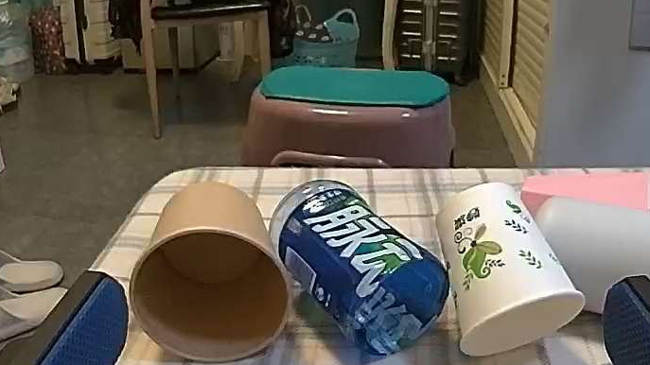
Would a gripper starting at the left edge of the image have more or less risk of hitting the brown paper cup @ x=211, y=269 than one at the right edge? More.
If this photo were mirrored by mistake, on which side of the plain white cup @ x=618, y=252 would the brown paper cup @ x=211, y=269 appear, left or right? Right.
If something is placed just right of the plain white cup @ x=618, y=252 in the picture, is it on the side of the plain white cup @ x=618, y=252 that faces the blue printed cup @ x=360, y=266? No.
